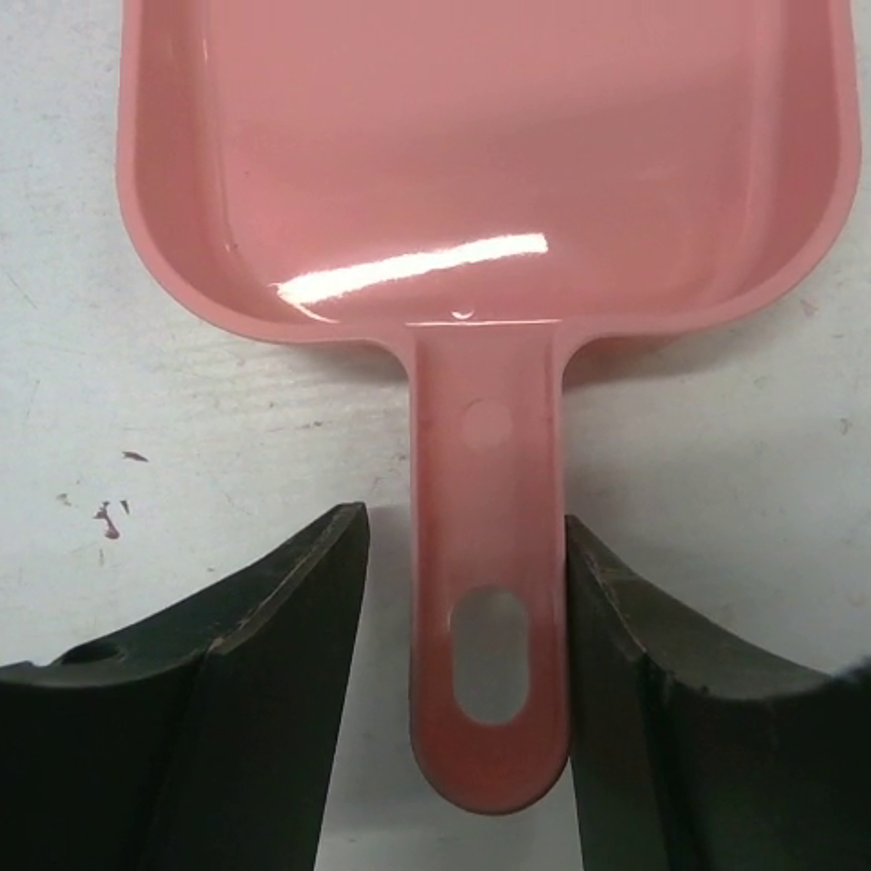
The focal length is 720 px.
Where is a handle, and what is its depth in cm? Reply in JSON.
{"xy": [485, 381], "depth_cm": 12.9}
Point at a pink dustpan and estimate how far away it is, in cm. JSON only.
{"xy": [476, 185], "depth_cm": 15.9}
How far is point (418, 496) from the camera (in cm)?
12.6
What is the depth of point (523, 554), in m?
0.126
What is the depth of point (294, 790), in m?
0.100
